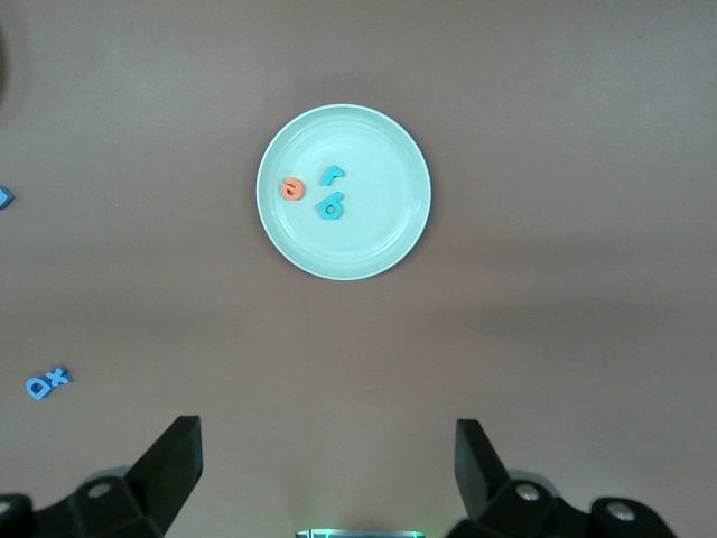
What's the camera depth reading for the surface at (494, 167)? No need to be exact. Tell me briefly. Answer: The z-distance from the camera to the surface at (494, 167) is 504mm.
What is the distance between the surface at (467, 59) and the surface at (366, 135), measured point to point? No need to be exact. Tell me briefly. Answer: As the crow flies, the surface at (467, 59) to the surface at (366, 135) is 136mm.
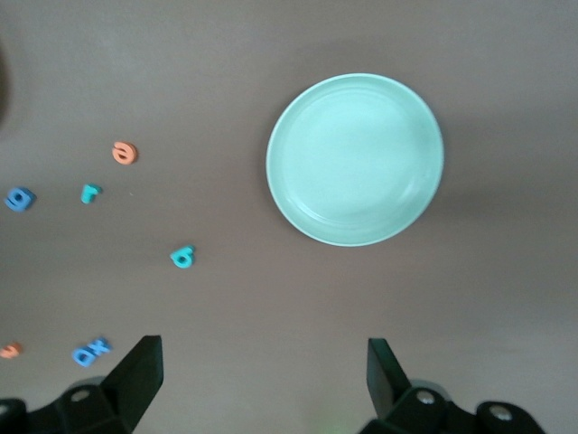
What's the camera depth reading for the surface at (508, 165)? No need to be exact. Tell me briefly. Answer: The z-distance from the camera to the surface at (508, 165) is 413mm.
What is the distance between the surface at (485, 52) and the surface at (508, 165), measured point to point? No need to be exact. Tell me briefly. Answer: As the crow flies, the surface at (485, 52) to the surface at (508, 165) is 133mm.
